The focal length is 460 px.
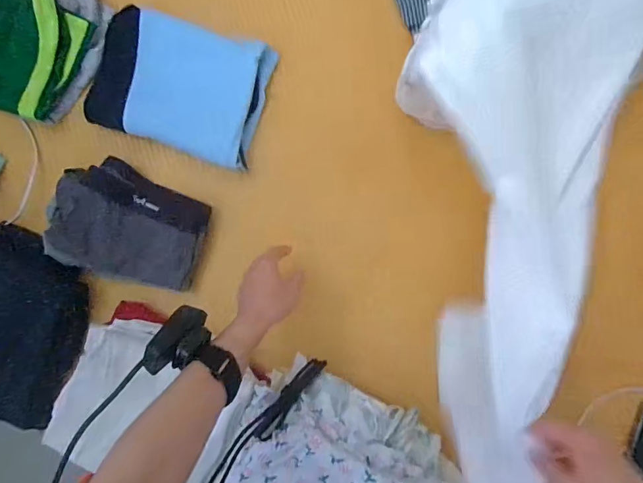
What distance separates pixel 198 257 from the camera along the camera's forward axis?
0.665 m

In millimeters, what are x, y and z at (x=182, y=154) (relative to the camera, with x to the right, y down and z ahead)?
(-211, -130, 673)

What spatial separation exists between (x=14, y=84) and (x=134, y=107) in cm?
24.7

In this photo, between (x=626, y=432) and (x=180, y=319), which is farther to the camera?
(x=626, y=432)

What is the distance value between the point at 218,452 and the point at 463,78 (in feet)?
1.734

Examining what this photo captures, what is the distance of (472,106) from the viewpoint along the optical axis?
495mm

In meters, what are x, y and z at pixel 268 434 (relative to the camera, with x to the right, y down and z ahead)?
(-0.069, 0.237, 0.580)

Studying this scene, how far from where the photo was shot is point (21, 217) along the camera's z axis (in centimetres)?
66.5

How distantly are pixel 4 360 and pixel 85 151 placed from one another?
1.238 ft

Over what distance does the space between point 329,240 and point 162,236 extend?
0.244 meters

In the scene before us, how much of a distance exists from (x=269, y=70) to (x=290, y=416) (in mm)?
473

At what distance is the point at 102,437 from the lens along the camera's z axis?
386mm

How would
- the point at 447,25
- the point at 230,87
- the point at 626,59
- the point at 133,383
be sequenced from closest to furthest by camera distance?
1. the point at 133,383
2. the point at 447,25
3. the point at 626,59
4. the point at 230,87

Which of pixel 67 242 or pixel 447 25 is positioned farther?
pixel 67 242

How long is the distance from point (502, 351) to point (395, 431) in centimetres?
17.3

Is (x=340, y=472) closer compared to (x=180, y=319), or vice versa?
(x=180, y=319)

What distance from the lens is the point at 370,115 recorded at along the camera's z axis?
0.634 m

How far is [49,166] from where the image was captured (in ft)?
2.240

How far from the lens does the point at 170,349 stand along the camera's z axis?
42.6cm

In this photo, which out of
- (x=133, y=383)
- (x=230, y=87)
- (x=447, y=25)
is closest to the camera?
(x=133, y=383)

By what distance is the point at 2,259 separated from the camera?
0.693m

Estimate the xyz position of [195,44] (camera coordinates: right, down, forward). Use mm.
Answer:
(-183, -283, 640)

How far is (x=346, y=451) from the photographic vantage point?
1.833 ft
